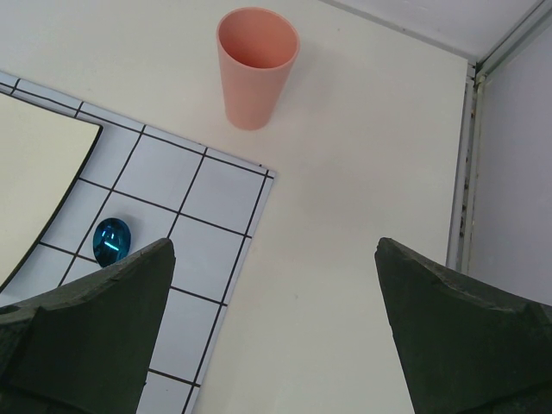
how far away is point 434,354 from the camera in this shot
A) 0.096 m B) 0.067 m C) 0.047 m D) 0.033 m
A)
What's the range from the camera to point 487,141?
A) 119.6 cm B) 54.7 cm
B)
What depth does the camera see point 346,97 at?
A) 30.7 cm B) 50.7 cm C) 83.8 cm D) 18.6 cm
B)
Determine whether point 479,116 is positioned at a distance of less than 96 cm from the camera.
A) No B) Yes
B)
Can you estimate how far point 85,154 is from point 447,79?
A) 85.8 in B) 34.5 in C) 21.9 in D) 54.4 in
C)
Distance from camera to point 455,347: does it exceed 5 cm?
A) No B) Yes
B)
